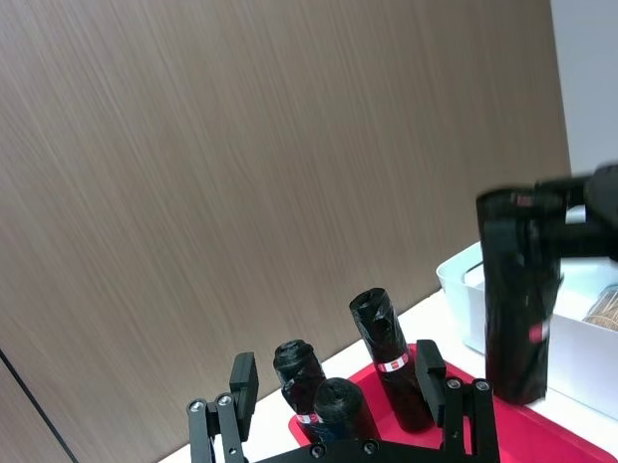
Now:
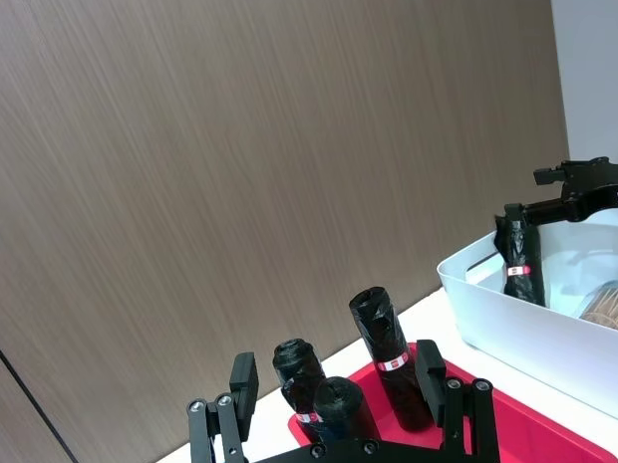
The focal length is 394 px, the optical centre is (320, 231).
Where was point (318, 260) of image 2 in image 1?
[318, 261]
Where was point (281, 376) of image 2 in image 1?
[282, 377]
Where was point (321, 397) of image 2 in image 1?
[321, 398]
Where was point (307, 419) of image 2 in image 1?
[307, 420]
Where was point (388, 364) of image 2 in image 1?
[388, 366]
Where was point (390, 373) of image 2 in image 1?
[390, 374]
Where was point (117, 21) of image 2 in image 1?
[118, 22]
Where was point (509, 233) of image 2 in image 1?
moved
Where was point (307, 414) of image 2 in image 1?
[307, 415]
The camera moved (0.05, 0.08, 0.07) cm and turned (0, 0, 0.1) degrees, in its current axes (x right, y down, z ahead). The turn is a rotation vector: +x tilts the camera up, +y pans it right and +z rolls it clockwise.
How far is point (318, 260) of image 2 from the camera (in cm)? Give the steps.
Match in image 1: (318, 261)
Lens distortion: small
Corrected for the turn = (318, 261) rotated by (0, 0, -0.1) degrees = (318, 261)
Disparity in y = 261 − 260 = 1 px, too small to triangulate
Estimated depth ≈ 59.2 cm
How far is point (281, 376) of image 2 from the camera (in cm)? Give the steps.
Match in image 1: (282, 377)
Lens distortion: small
Corrected for the turn = (282, 377) rotated by (0, 0, -0.1) degrees = (282, 377)
Disparity in x = 282 − 281 = 1 px, too small to triangulate
Estimated depth ≈ 36.6 cm
